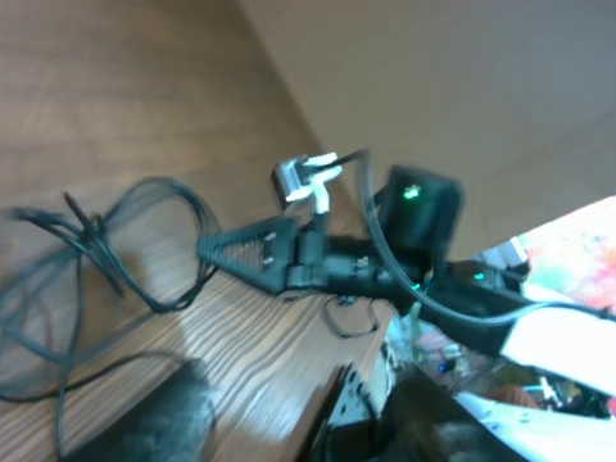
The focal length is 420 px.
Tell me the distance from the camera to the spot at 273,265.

35 cm.

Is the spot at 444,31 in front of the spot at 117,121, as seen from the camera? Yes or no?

No.

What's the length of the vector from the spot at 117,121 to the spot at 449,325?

40 cm.

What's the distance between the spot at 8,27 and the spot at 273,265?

35 cm.

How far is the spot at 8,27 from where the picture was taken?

40 cm.

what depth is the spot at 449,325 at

34 cm.

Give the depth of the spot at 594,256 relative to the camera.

216 cm.

